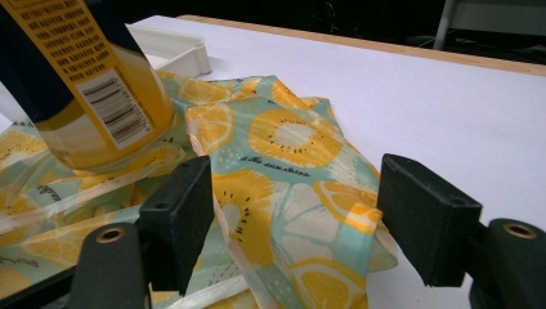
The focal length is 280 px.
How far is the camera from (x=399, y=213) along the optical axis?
8.2 cm

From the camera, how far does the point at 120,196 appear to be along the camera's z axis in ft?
0.595

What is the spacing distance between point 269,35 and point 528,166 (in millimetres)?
378

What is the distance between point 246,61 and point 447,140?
0.892 feet

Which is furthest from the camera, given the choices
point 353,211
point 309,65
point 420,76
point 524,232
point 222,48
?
point 222,48

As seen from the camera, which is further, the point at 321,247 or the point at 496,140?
the point at 496,140

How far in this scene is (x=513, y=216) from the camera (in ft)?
0.565

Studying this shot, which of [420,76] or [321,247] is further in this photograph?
[420,76]

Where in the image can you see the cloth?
(283, 168)

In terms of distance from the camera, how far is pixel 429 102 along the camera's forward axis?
27.1cm

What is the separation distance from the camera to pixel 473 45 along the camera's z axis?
1652 millimetres

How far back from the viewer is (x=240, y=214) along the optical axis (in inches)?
4.08

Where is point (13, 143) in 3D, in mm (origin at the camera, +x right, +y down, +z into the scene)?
(-197, -8, 211)

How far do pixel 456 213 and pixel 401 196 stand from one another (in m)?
0.019

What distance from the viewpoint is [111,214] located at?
0.576ft

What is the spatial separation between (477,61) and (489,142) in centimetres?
18.7

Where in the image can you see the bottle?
(90,84)

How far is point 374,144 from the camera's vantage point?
23.5 cm

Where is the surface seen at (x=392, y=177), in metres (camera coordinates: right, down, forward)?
(0.037, 0.007, 0.086)
